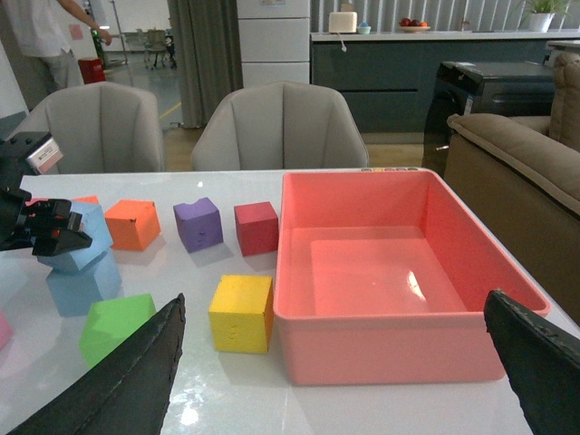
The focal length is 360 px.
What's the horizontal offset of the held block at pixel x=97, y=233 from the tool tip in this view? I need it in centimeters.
Left by 24.2 centimeters.

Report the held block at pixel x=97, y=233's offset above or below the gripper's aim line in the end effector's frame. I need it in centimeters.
Down by 15.9 centimeters.

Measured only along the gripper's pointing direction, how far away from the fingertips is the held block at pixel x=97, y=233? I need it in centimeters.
29.1 centimeters.

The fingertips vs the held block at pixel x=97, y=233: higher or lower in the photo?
Lower.

